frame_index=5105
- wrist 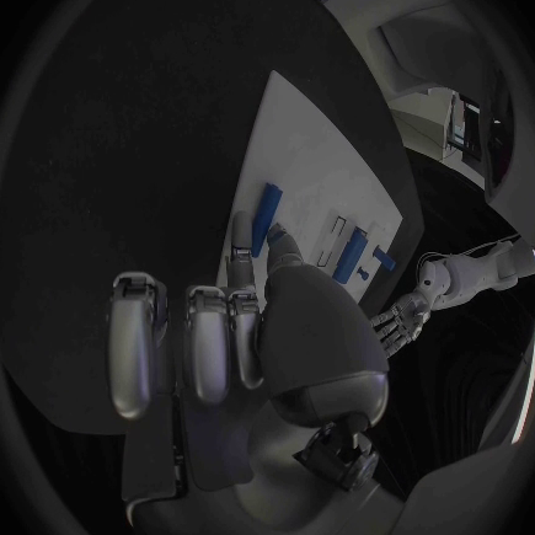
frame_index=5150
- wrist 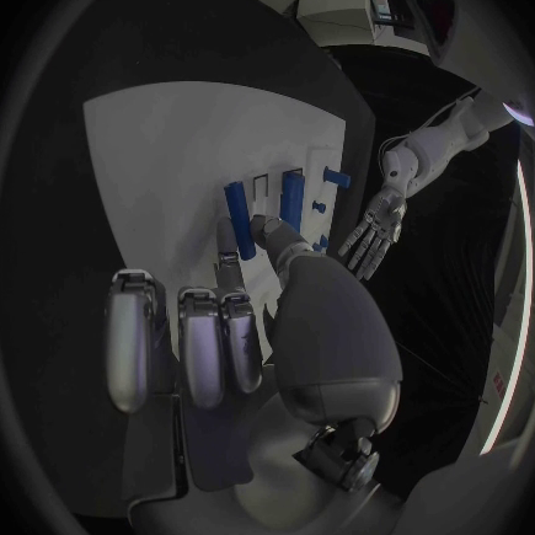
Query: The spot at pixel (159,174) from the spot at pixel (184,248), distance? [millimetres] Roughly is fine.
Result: 52 mm
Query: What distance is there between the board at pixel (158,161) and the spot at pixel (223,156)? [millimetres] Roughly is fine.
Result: 55 mm
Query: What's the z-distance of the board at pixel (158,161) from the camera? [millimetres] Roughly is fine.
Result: 88 mm
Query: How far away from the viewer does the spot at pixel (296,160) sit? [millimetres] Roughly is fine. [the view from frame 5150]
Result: 199 mm
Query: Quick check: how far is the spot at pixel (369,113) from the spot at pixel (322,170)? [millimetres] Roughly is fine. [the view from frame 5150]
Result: 397 mm
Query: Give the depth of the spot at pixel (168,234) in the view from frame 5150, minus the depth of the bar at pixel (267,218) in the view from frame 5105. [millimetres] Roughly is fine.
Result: -25 mm
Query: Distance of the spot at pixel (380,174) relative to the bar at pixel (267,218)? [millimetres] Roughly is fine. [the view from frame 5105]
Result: 200 mm
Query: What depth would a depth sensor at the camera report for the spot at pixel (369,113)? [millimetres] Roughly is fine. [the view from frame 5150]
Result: 399 mm
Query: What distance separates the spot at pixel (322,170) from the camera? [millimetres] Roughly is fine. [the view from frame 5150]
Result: 256 mm
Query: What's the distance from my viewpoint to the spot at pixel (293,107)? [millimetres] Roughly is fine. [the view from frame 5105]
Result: 110 mm
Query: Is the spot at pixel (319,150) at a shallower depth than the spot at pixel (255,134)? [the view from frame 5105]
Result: no
